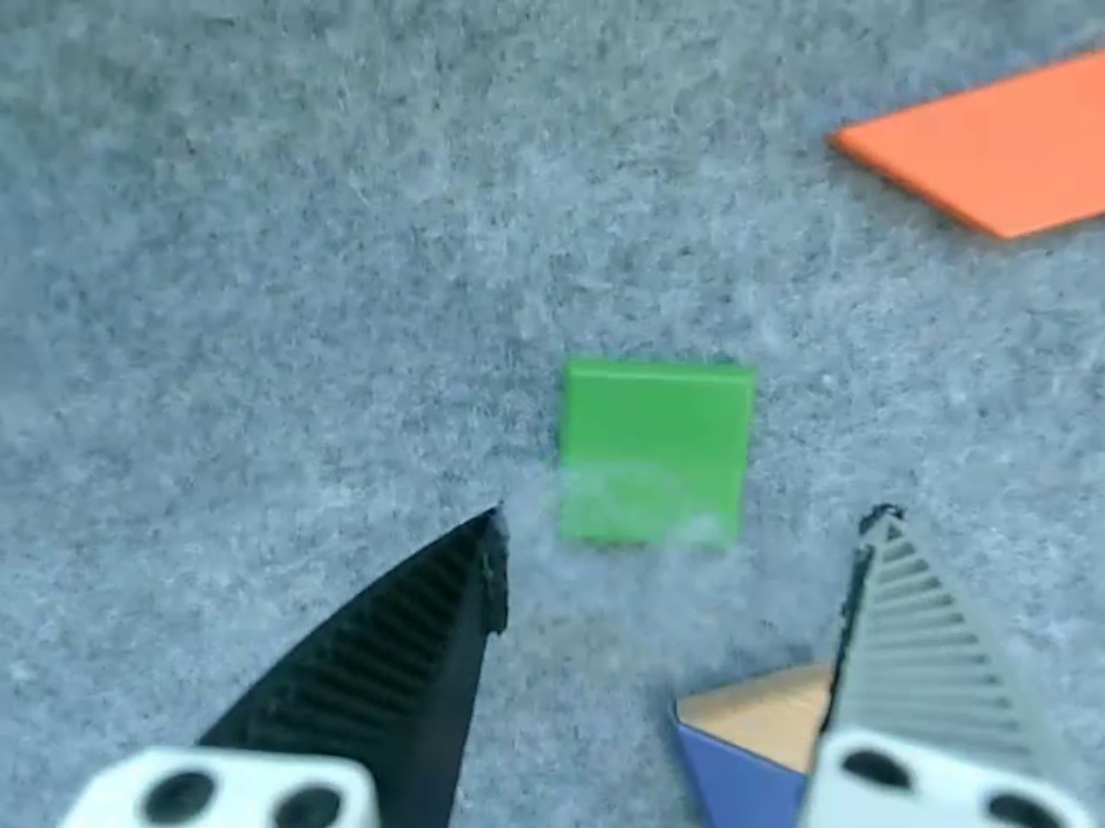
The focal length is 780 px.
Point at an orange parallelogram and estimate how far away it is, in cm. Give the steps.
Location: (1007, 154)
Edges: (966, 91), (1009, 237)
Apparent size = sqrt((1009 - 966)**2 + (237 - 91)**2) = 152 px
Real size ~ 2.5 cm
Distance from the camera = focal length * real size / apparent size = 780 * 2.5 / 152 = 12.8 cm
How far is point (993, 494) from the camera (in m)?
0.152
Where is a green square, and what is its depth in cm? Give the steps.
Location: (653, 435)
Edges: (562, 448), (745, 458)
Apparent size = sqrt((745 - 562)**2 + (458 - 448)**2) = 183 px
Real size ~ 3.4 cm
Distance from the camera = focal length * real size / apparent size = 780 * 3.4 / 183 = 14.5 cm
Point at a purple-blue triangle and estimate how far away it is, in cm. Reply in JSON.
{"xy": [746, 792], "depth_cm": 16.7}
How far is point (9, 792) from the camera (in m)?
0.192
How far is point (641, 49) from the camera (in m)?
0.134
